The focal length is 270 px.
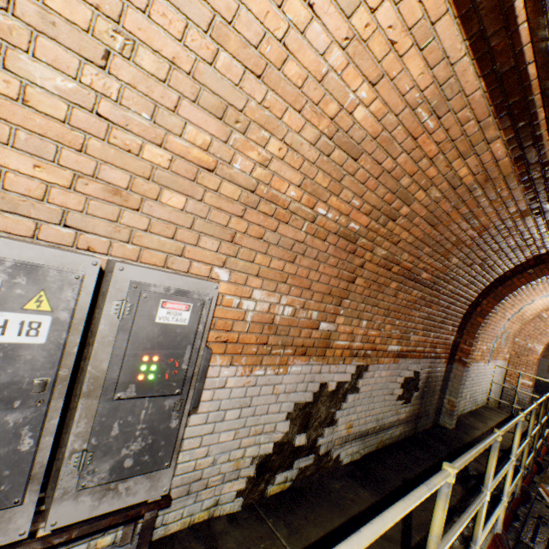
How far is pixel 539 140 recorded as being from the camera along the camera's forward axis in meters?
2.28

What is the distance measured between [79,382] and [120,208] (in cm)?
92

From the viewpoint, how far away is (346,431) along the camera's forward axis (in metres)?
3.45

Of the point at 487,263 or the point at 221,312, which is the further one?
the point at 487,263

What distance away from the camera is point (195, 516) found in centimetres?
218

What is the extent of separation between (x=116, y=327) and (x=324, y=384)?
2322 millimetres

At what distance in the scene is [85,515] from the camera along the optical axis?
1386mm

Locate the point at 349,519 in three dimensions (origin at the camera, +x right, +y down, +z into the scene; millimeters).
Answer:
(715, 2332, 2613)

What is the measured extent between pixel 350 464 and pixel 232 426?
2128mm

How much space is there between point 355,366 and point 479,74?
2874mm

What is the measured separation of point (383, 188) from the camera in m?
2.36

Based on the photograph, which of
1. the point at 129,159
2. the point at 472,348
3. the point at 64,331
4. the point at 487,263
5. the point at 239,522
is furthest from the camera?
the point at 472,348

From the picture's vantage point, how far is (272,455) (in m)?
2.64

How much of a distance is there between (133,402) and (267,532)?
180 cm

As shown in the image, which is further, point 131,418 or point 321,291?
point 321,291

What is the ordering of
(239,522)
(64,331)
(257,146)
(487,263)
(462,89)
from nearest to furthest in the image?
(64,331), (257,146), (462,89), (239,522), (487,263)

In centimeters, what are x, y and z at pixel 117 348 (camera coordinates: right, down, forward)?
(-78, 37, 137)

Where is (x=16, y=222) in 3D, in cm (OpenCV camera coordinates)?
(-118, -24, 126)

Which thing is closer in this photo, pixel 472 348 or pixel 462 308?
pixel 462 308

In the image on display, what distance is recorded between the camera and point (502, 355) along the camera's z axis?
878cm

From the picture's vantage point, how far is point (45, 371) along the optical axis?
47.3 inches

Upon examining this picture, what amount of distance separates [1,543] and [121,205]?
5.27ft

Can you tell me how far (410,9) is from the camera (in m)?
1.39
